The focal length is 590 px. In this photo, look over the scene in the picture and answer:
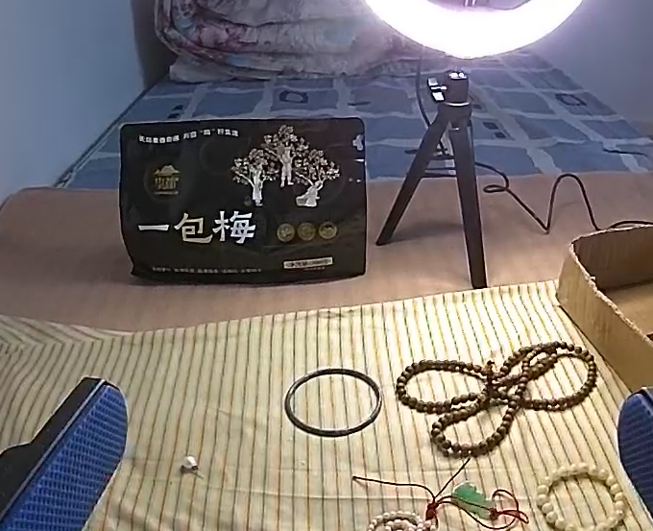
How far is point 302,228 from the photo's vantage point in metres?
0.555

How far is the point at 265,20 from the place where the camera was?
1.214 metres

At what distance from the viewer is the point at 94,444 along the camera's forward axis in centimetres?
9.9

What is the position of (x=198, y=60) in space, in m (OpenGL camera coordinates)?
(-0.290, 0.450, -1.244)

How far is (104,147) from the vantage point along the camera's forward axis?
96.7 cm

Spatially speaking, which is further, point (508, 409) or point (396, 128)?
point (396, 128)

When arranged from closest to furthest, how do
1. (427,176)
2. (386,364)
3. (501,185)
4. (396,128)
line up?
(386,364) < (501,185) < (427,176) < (396,128)

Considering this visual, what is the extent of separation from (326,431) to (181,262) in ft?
0.780

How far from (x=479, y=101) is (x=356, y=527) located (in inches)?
38.64

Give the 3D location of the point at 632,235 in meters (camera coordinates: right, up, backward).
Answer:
(0.289, 0.025, -0.509)

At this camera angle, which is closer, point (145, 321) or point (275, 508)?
point (275, 508)

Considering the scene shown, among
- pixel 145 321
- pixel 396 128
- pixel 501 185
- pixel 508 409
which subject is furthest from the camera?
pixel 396 128

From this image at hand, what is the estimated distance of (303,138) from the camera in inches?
21.51

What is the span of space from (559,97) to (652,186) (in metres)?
0.501

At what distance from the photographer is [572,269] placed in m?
0.473

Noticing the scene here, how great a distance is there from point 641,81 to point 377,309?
5.832 feet

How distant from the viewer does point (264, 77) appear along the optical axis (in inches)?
50.23

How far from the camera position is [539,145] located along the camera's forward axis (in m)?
0.916

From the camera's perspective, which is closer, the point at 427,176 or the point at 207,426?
the point at 207,426

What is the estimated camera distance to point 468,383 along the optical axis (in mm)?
446

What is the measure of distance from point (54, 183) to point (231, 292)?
46.5cm

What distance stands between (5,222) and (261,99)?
24.28 inches

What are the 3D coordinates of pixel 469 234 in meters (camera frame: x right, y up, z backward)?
(0.137, 0.029, -0.562)
